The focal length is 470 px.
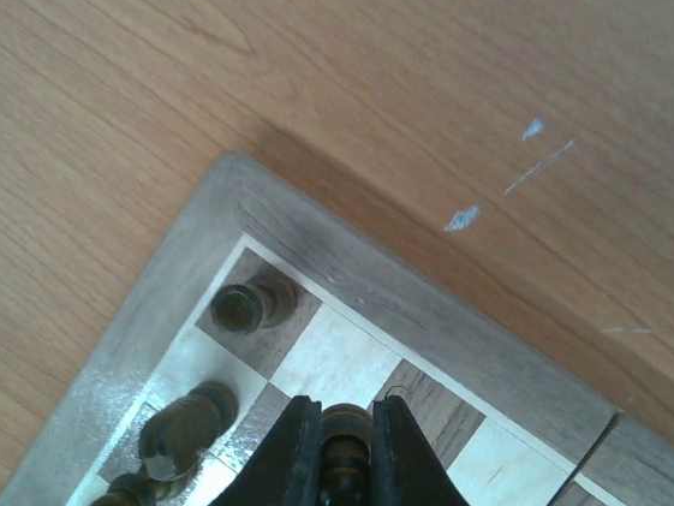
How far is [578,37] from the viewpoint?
0.520 ft

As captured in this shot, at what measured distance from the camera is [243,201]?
14.9cm

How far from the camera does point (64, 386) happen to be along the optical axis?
0.185m

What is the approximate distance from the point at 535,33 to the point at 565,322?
10.0 centimetres

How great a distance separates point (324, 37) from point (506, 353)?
0.126 metres

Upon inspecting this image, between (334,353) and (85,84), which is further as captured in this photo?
(85,84)

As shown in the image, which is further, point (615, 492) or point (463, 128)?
point (463, 128)

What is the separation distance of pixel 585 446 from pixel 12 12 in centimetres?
26.0

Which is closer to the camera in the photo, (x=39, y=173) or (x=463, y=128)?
(x=463, y=128)

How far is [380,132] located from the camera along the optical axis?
0.552 feet

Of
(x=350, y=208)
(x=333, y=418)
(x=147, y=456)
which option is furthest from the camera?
(x=350, y=208)

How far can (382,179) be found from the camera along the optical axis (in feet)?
0.550

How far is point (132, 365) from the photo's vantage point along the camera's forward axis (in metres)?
0.155

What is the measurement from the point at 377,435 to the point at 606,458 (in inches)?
3.83

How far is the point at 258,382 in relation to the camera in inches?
5.82

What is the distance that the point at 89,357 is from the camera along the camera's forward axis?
0.157 metres

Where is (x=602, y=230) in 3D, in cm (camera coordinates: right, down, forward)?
(9.0, -0.8, 15.6)

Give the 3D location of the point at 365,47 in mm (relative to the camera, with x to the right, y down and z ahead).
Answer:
(10, -74, 169)

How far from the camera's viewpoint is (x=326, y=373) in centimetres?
14.5

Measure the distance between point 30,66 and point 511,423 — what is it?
0.220m

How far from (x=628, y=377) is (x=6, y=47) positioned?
0.265 metres

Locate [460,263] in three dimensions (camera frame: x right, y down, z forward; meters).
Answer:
(0.043, 0.004, 0.163)

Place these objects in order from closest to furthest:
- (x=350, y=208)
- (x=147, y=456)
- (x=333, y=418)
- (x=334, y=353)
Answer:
(x=333, y=418), (x=147, y=456), (x=334, y=353), (x=350, y=208)
